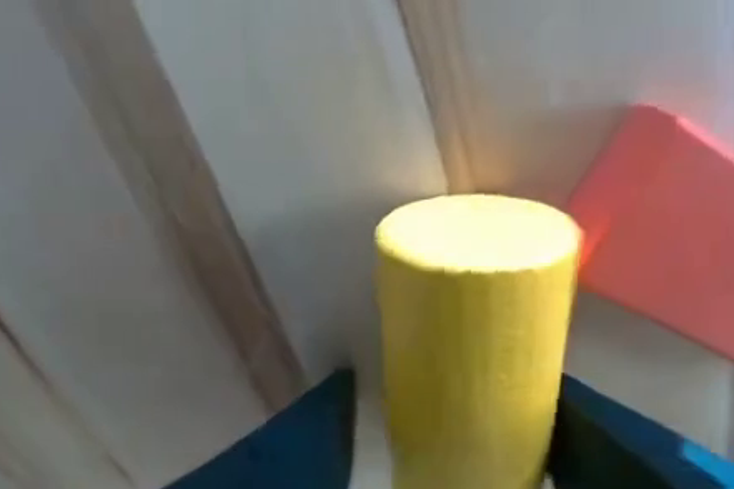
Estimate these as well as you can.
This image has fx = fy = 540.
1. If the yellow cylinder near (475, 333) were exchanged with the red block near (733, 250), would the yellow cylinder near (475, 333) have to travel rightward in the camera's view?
yes
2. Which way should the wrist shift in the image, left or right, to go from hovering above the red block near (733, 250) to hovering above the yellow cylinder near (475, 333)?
left
